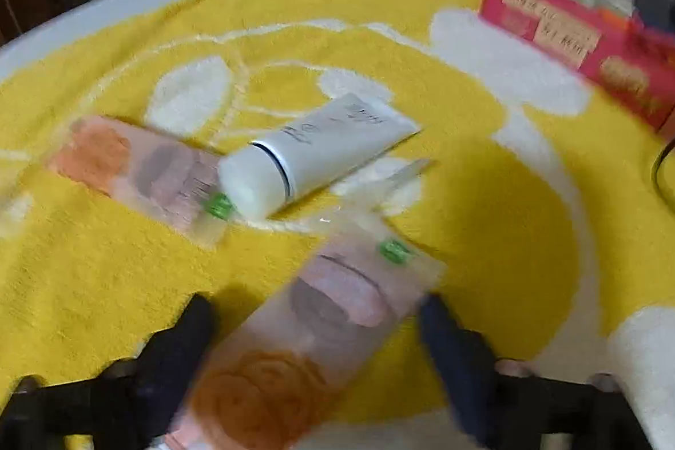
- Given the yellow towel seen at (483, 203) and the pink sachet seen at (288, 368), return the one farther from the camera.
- The yellow towel, by depth.
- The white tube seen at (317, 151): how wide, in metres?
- About 0.033 m.
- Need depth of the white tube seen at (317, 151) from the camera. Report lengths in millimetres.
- 138 mm, roughly.
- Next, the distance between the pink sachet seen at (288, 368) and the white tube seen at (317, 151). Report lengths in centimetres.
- ~8.1 cm
